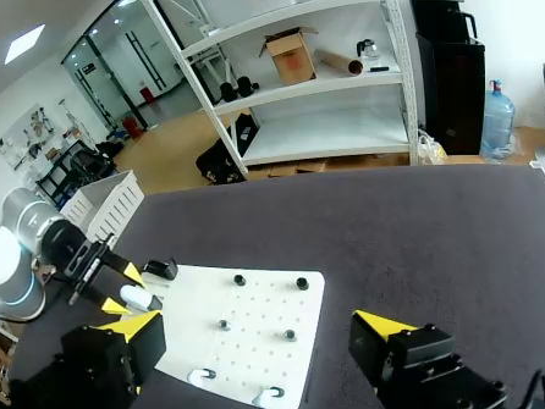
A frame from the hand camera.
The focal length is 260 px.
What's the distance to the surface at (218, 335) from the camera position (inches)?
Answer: around 10.5 in
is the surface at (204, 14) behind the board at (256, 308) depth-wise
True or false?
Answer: true
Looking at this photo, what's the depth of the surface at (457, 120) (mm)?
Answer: around 1131 mm
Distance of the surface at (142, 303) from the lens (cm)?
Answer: around 28.0 cm
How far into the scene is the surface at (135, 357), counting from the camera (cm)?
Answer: around 6.9 cm
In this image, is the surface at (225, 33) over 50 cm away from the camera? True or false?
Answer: true
